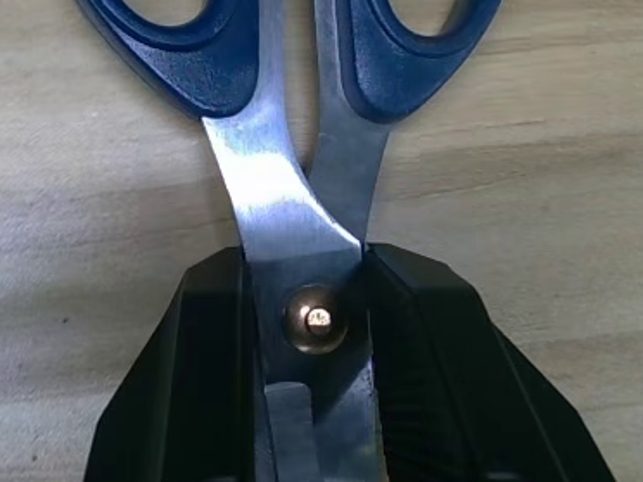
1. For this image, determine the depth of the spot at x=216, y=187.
4.2 in
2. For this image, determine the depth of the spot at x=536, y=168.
4.7 in
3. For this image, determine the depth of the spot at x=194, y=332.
2.9 in
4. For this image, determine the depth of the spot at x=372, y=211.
4.4 in
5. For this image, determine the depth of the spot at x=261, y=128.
3.9 in
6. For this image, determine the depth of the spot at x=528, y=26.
4.8 in
